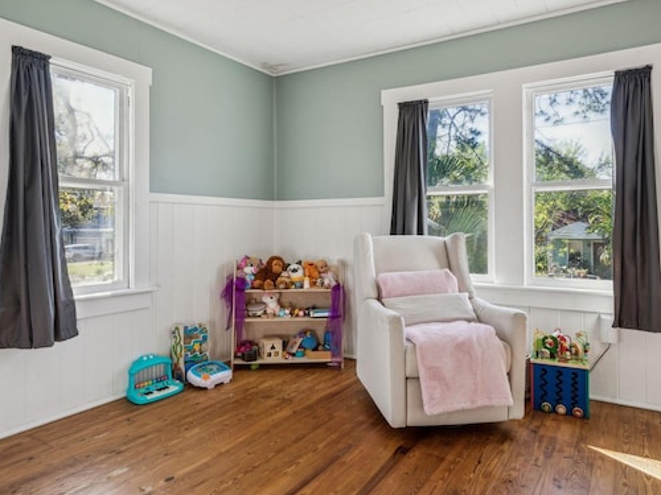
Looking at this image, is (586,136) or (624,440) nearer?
(624,440)

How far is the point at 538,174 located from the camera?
3.20m

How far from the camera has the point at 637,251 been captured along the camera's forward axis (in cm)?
272

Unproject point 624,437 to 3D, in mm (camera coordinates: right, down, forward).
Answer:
(1521, 984, 2431)

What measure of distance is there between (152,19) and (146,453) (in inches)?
106

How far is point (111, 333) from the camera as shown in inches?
115

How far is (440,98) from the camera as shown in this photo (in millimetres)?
3488

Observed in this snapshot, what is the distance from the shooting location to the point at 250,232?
4006mm

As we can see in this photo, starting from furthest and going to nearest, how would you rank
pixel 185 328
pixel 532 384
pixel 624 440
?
1. pixel 185 328
2. pixel 532 384
3. pixel 624 440

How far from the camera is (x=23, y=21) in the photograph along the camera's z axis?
96.6 inches

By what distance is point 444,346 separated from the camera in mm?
2383

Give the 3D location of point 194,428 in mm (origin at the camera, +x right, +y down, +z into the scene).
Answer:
(-736, 983, 2552)

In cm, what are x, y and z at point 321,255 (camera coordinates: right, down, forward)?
(-7, 7, 402)

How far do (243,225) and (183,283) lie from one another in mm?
766

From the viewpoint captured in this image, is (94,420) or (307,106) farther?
(307,106)

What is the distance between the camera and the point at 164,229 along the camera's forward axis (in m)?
3.28

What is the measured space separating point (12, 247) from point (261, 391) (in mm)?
1689

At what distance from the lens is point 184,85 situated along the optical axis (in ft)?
11.2

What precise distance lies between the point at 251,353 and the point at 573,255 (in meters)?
2.41

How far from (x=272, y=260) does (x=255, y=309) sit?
425 millimetres

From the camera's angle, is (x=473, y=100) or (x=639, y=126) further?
(x=473, y=100)

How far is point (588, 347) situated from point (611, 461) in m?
0.83

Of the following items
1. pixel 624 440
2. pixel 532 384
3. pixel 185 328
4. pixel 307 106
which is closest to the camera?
pixel 624 440
